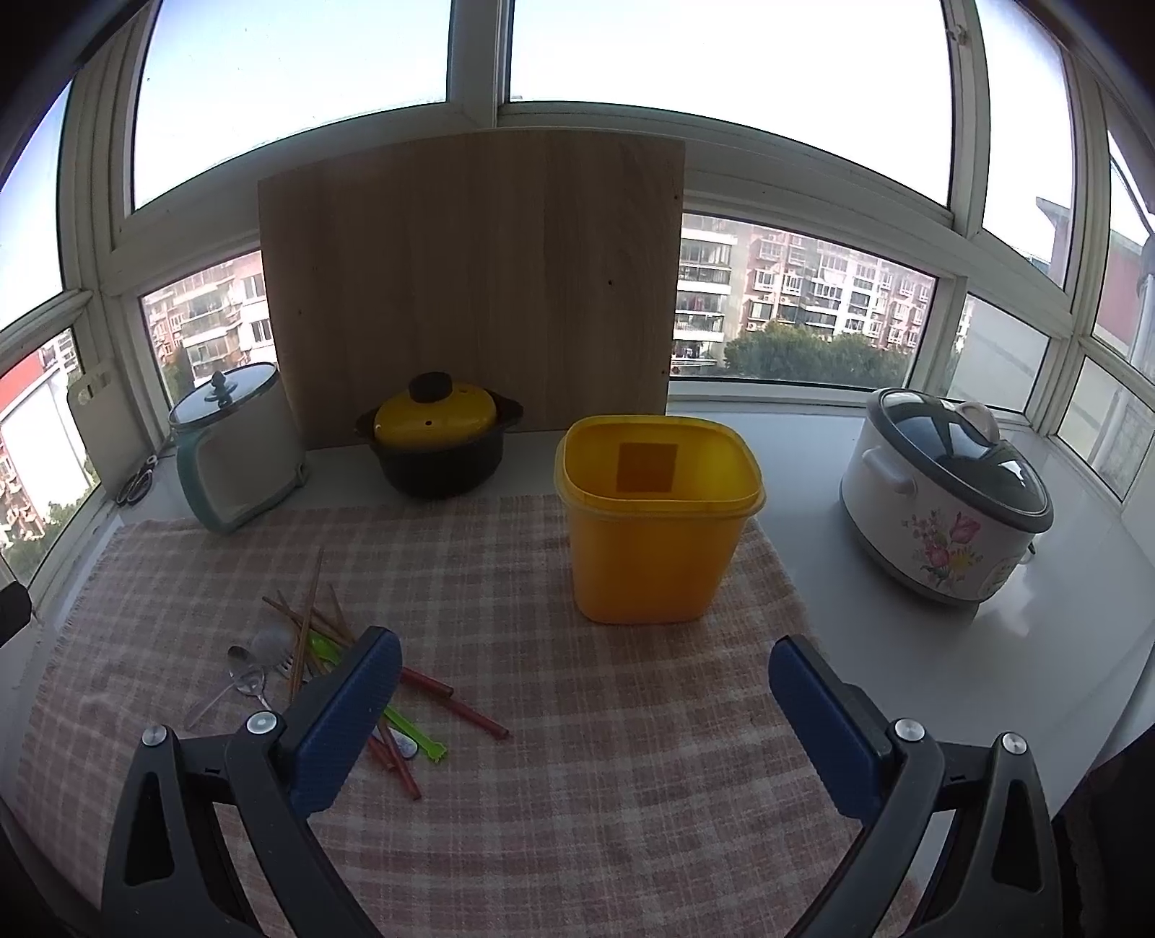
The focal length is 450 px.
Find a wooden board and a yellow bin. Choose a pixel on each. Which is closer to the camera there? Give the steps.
Wooden board: pixel (515, 262), depth ≈ 48.1 cm
Yellow bin: pixel (683, 467), depth ≈ 38.0 cm
Depths: 38.0 < 48.1
Closer: yellow bin
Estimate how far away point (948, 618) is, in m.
0.356
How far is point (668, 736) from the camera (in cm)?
28.6
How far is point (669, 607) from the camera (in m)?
0.347
